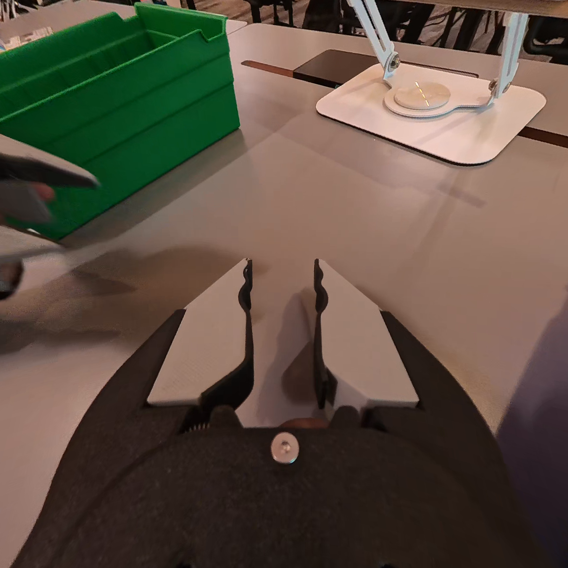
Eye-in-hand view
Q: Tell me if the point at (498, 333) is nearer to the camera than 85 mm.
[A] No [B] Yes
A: A
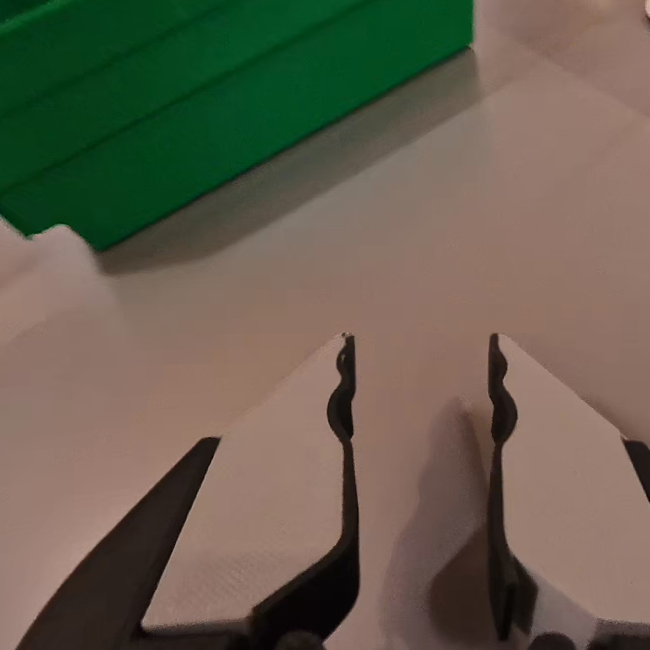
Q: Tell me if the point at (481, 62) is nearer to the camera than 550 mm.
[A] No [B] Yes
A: B
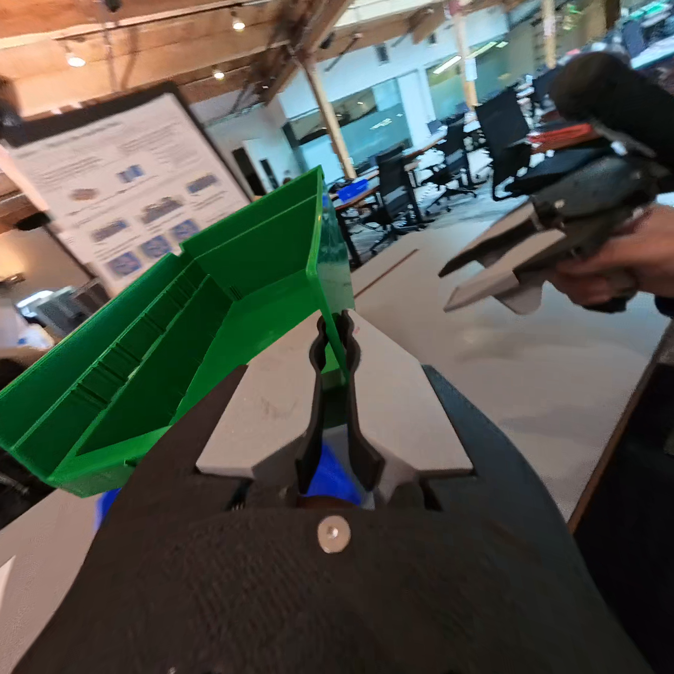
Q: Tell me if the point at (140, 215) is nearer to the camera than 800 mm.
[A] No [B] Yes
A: B
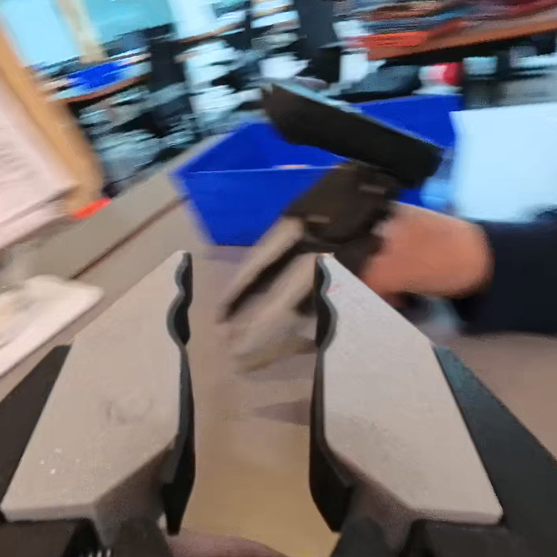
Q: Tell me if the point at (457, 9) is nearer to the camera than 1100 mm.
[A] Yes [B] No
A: B
